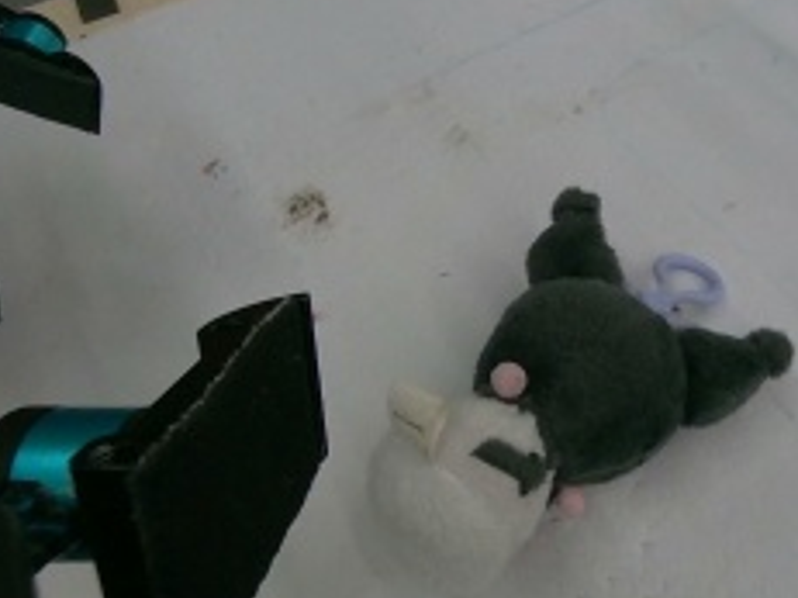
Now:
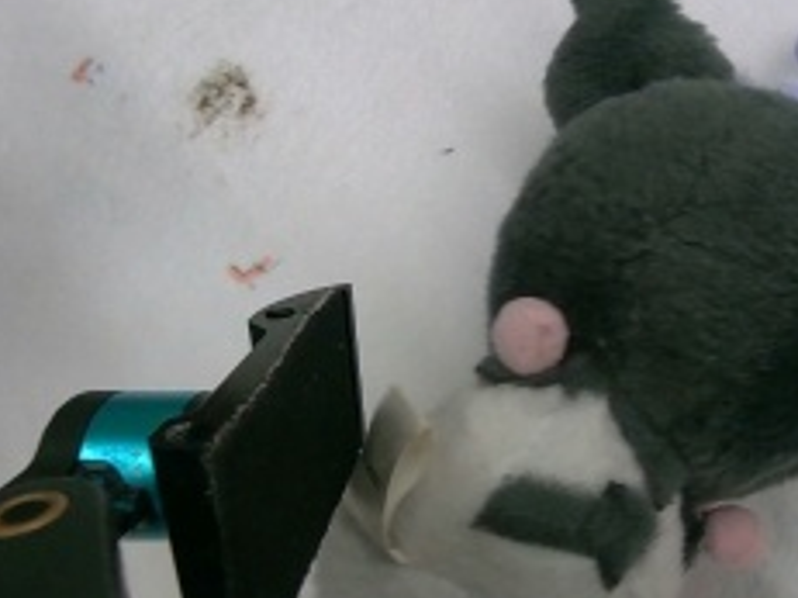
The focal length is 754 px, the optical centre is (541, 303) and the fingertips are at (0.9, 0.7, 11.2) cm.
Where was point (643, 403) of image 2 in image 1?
[552, 423]
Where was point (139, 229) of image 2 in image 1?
[235, 278]
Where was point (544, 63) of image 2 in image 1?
[528, 245]
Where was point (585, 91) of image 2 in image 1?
[549, 268]
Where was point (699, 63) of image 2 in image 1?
[609, 271]
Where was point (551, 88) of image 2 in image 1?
[530, 260]
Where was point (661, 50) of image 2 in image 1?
[592, 257]
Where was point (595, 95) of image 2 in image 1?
[555, 271]
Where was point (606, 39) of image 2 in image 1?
[566, 243]
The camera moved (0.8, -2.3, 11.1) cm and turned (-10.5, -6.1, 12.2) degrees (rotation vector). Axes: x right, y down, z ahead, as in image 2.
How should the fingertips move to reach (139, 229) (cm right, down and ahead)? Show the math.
Same point in image 1: (235, 278)
Lens distortion: small
Corrected for the turn = (235, 278) rotated by (10.5, 6.1, -12.2) degrees = (308, 198)
Parallax in x = 308 − 139 = 169 px
Pixels from centre = 308 − 541 = -233 px
Depth = (focal length × move right − pixels from centre × move ahead) / parallax = (754 × 0.8 − (-233) × 11.1) / 169 = (603.2 − (-2586.3)) / 169 = 3189.5 / 169 = 18.9 cm
Right of the camera = (x − centre x) × depth / focal length = (139 − 541) × 18.9 / 754 = -10.1 cm
Down from the camera = (y − centre y) × depth / focal length = (229 − 303) × 18.9 / 754 = -1.9 cm
From the fingertips = (right, down, depth) − fingertips = (-10.1, -1.9, 18.9) − (0.9, 0.7, 11.2) = (-11.0, -2.6, 7.7) cm
If I closed now, would that point be between the fingertips? no
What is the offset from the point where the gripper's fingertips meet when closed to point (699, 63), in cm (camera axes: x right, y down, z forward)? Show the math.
Same point in image 1: (609, 271)
Lens distortion: small
Corrected for the turn = (609, 271) rotated by (10.5, 6.1, -12.2) degrees = (670, 106)
Parallax in y = 106 − 63 = 43 px
Pixels from centre = 106 − 303 = -197 px
Depth = (focal length × move down − pixels from centre × move ahead) / parallax = (754 × (-2.3) − (-197) × 11.1) / 43 = (-1734.2 − (-2186.7)) / 43 = 452.5 / 43 = 10.5 cm
Right of the camera = (x − centre x) × depth / focal length = (699 − 541) × 10.5 / 754 = 2.2 cm
Down from the camera = (y − centre y) × depth / focal length = (63 − 303) × 10.5 / 754 = -3.3 cm
From the fingertips = (right, down, depth) − fingertips = (2.2, -3.3, 10.5) − (0.9, 0.7, 11.2) = (1.3, -4.0, -0.7) cm
If I closed now, would that point be between the fingertips? no
